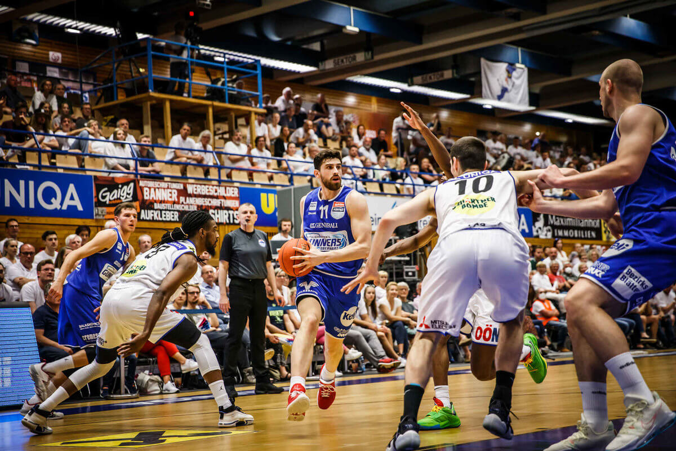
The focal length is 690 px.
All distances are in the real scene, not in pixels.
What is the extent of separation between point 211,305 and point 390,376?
9.91 feet

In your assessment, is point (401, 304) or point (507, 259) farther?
point (401, 304)

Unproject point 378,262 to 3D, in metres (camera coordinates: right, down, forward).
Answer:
(0.25, 0.23, 4.23)

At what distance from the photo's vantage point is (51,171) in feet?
41.1

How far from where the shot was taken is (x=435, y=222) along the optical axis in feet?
15.4

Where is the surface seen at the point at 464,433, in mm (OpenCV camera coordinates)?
(840, 1378, 4594)

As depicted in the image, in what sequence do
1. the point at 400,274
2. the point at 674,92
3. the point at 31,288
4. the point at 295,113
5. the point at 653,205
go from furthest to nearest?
the point at 674,92, the point at 295,113, the point at 400,274, the point at 31,288, the point at 653,205

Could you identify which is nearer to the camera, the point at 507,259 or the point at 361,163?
the point at 507,259

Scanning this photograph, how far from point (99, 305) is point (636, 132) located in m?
5.57

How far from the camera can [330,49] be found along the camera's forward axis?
22.6 m

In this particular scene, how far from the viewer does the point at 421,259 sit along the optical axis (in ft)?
56.3

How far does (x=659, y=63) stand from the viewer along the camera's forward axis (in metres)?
24.8

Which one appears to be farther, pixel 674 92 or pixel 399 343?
pixel 674 92

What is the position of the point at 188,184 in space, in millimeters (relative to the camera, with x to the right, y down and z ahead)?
(-2977, -827, 13820)

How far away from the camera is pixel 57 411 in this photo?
281 inches

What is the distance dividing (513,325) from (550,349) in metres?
11.5

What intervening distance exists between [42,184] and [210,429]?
8.02m

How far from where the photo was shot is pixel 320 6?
17.9 m

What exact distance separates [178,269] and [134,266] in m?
0.54

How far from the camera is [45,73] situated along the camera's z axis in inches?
703

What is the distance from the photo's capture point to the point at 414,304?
13.5m

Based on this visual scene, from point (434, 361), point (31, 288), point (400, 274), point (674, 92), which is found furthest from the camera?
point (674, 92)

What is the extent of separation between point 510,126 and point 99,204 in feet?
70.1
